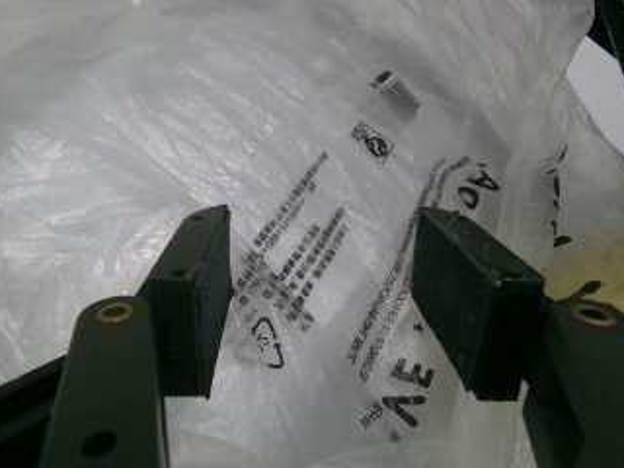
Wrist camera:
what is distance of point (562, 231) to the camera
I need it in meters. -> 0.195 m
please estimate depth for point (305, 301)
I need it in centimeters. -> 15.7 cm
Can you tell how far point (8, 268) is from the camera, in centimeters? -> 11.7 cm
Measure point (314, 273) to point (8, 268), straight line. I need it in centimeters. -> 10.2 cm
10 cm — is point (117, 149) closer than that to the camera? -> no
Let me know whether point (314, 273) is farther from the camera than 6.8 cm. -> yes
